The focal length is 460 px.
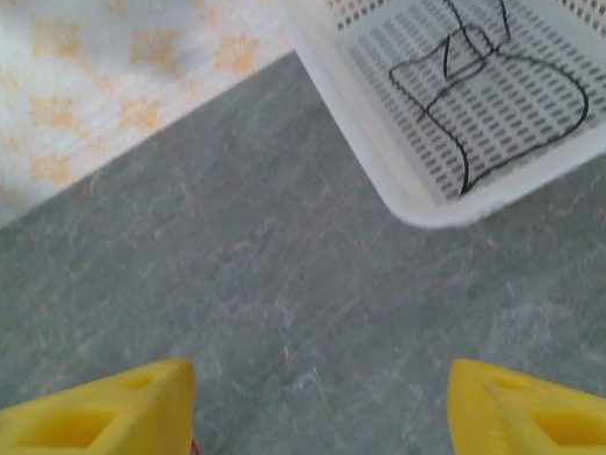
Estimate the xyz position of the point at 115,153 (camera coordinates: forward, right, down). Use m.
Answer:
(0.608, -0.248, -0.098)

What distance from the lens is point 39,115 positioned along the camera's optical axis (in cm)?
53.3

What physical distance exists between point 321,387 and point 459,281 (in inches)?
5.52

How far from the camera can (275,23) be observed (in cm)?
52.3

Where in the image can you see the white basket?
(410, 195)

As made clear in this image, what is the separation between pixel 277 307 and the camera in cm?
42.0

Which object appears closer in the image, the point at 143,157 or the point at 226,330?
the point at 226,330

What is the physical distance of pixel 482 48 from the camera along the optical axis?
0.433 metres

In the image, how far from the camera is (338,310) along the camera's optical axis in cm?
39.4

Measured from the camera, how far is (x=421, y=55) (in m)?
0.460

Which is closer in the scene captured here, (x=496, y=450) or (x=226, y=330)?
(x=496, y=450)

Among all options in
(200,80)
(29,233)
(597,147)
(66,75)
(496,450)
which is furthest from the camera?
(29,233)

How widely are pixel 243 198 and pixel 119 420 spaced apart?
42.6 cm

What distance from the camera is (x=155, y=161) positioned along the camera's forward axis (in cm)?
57.4

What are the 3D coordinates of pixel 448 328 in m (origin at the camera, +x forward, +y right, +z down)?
(0.351, 0.112, 0.077)

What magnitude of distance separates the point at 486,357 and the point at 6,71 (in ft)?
1.762

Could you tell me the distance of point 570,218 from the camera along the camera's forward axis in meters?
0.345

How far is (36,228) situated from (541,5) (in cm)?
65.2
